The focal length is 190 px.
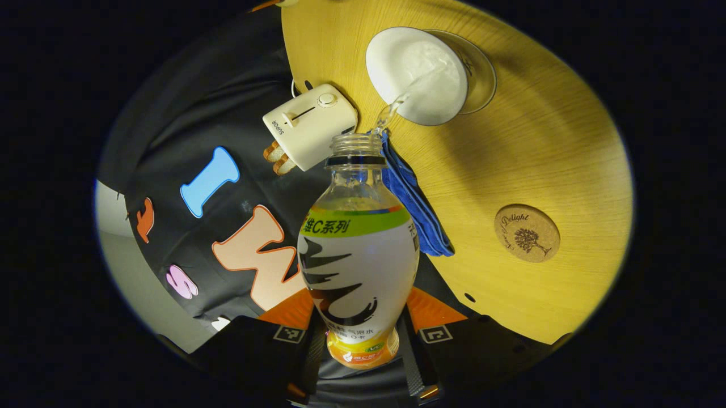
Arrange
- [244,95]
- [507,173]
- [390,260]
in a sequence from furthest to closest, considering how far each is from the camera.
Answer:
1. [244,95]
2. [507,173]
3. [390,260]

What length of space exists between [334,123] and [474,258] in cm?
44.5

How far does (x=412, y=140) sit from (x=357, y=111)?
0.155 metres

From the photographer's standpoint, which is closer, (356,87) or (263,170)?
(356,87)

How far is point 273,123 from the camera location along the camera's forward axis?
275 millimetres

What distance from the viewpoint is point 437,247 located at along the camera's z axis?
1.438 ft

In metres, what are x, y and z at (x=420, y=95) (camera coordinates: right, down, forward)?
(0.049, -0.110, 0.126)

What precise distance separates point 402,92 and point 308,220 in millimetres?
151

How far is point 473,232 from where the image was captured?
11.42 inches

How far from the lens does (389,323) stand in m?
0.082

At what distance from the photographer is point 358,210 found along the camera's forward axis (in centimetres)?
7.7

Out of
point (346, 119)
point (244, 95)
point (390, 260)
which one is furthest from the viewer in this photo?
point (244, 95)

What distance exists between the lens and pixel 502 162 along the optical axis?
15.0cm

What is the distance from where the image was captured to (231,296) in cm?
49.7

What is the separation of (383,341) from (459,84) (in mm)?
209

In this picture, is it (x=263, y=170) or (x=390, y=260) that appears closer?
(x=390, y=260)

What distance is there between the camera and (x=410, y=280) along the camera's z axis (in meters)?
0.085

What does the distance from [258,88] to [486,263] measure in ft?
3.180

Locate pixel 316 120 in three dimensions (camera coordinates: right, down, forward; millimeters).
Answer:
(-92, -187, 303)

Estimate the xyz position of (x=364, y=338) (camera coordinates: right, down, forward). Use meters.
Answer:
(0.000, 0.088, 0.081)

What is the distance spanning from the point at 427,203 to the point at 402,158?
0.410 ft

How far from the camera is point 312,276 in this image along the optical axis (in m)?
0.075

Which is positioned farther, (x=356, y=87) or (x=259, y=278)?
(x=259, y=278)
